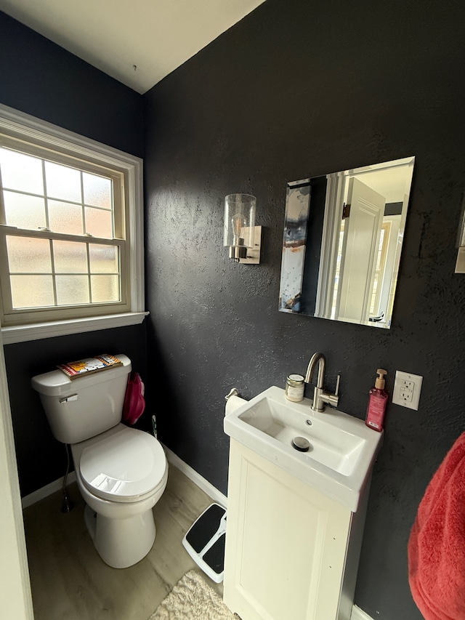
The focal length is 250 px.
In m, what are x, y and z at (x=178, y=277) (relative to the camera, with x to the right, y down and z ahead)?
(-0.34, -0.21, 1.59)

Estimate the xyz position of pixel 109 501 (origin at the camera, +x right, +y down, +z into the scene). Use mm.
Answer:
(-533, 827, 1087)

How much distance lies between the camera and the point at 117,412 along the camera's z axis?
1.56m

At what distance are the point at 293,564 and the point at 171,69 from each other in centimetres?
235

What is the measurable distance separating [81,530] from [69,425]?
0.59 meters

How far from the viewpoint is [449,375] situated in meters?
0.79

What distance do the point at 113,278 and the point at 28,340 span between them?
0.62 m

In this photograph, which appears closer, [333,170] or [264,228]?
[333,170]

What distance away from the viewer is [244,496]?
941mm

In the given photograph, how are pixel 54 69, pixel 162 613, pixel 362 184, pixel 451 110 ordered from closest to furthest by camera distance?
pixel 451 110
pixel 362 184
pixel 162 613
pixel 54 69

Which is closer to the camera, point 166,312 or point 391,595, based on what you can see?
point 391,595

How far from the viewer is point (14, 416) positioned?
138cm

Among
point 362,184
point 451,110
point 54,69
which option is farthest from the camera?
point 54,69

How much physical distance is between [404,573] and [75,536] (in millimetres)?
1561

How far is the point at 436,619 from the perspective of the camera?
0.51m

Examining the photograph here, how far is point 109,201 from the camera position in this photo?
171 centimetres

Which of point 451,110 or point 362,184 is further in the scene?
point 362,184

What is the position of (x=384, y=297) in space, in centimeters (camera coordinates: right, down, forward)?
(53, -4, 88)

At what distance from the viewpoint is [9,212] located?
1324 mm

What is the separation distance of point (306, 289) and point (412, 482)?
30.8 inches

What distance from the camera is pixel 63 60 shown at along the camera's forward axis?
1317 mm

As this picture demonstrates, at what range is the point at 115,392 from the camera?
1534mm

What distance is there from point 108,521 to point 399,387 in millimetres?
1441
